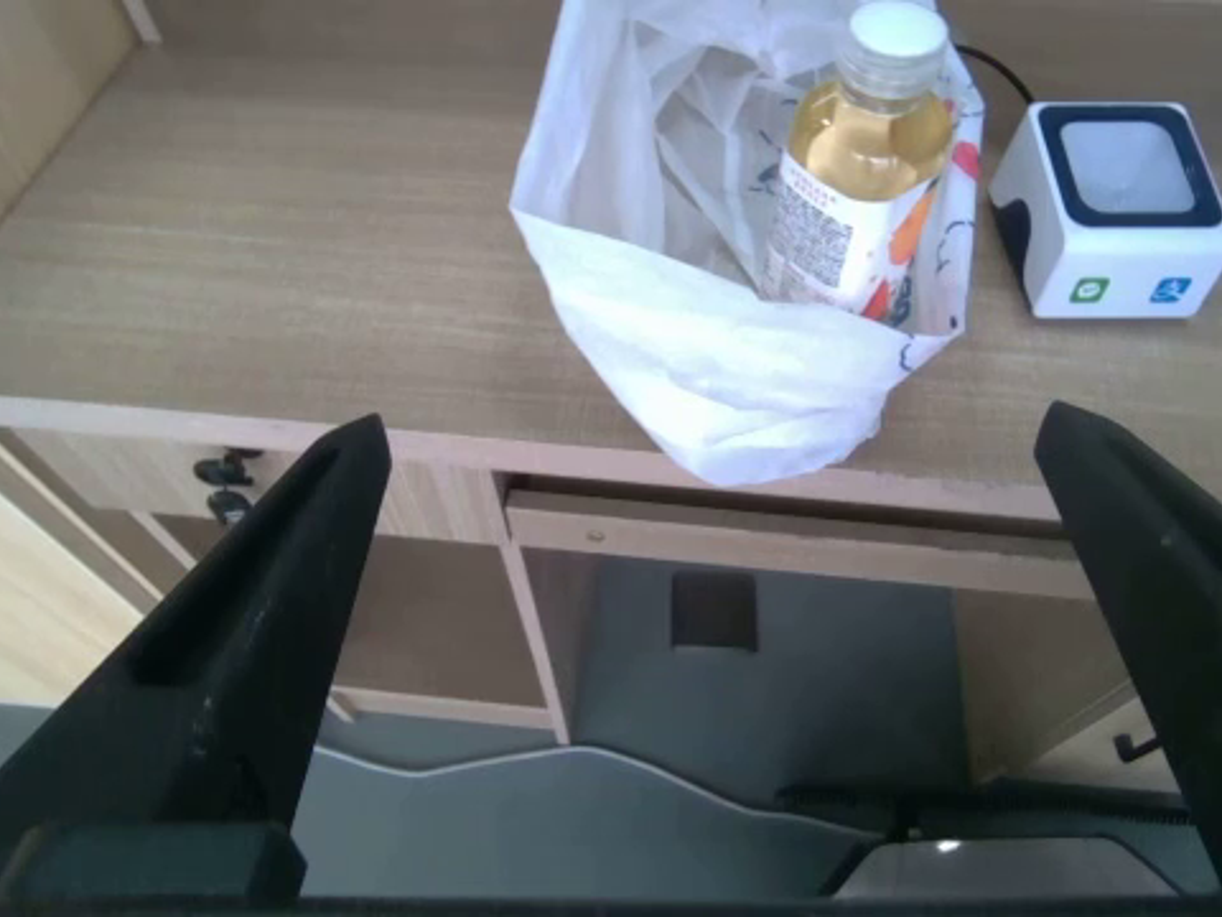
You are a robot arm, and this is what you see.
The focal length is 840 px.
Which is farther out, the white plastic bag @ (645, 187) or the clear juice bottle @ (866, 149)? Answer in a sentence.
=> The white plastic bag is further away.
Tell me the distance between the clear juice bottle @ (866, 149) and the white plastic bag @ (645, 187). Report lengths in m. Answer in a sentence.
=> It comes to 0.175 m.
